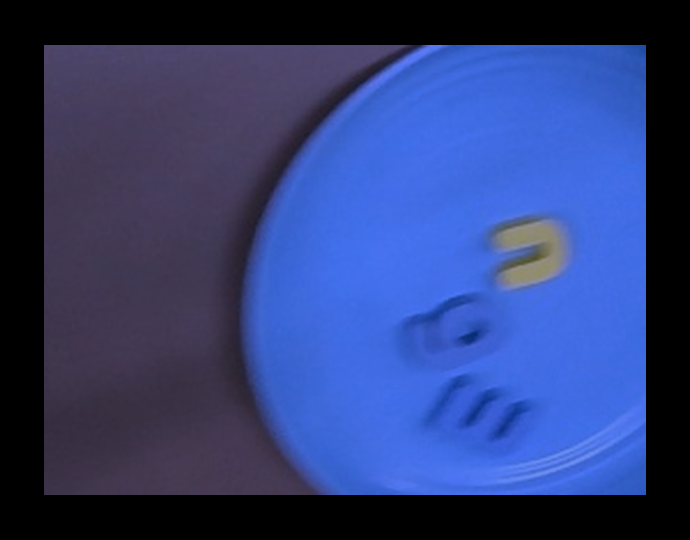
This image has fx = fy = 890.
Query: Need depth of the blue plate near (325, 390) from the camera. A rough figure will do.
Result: 33 cm
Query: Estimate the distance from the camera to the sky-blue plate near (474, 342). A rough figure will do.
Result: 34 cm
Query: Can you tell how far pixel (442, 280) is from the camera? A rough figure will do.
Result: 33 cm
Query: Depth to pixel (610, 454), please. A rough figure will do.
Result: 36 cm
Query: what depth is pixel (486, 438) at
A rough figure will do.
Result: 35 cm
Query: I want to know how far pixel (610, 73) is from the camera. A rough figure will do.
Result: 31 cm
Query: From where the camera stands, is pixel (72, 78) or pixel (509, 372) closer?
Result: pixel (72, 78)
